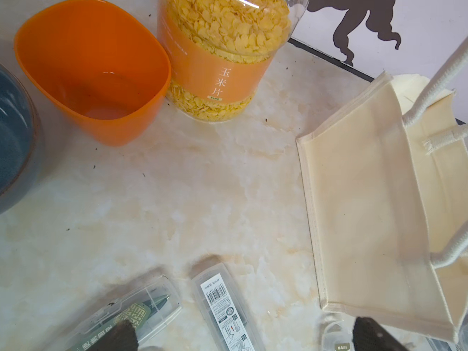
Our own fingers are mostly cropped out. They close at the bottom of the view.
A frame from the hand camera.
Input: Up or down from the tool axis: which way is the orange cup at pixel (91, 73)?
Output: up
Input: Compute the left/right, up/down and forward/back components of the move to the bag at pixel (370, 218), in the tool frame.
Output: right 5.6 inches, down 1.8 inches, forward 6.5 inches
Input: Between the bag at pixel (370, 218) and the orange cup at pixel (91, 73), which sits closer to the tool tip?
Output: the bag
